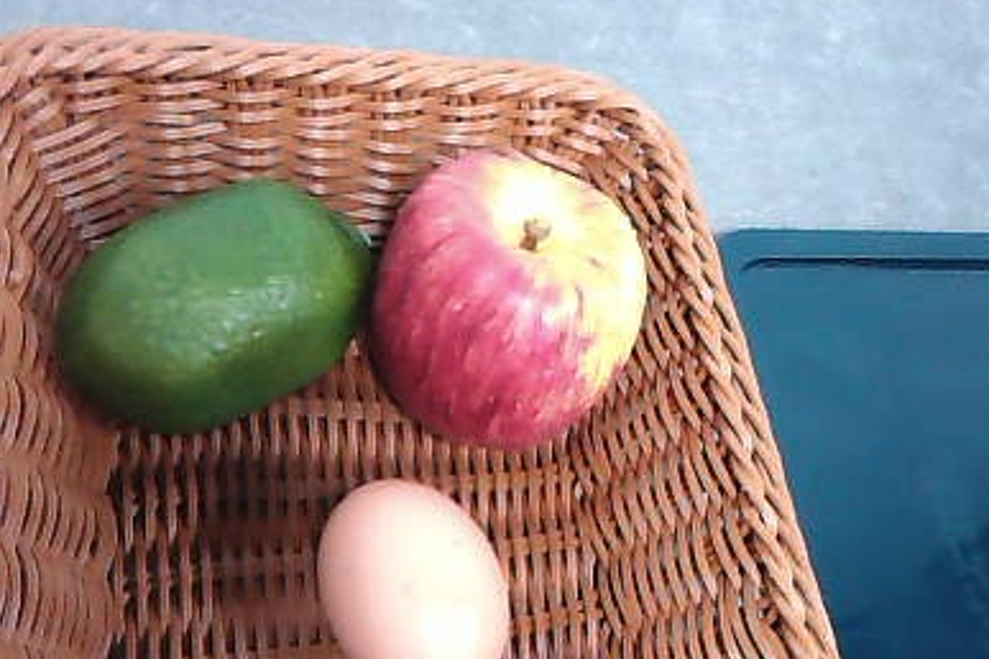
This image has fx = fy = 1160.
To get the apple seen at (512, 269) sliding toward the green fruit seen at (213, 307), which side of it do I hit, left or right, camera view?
Right.
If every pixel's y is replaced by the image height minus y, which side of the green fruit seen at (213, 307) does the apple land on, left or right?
Right.
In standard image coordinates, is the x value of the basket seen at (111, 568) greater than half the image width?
No.
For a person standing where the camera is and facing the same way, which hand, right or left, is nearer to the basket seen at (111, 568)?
Left.
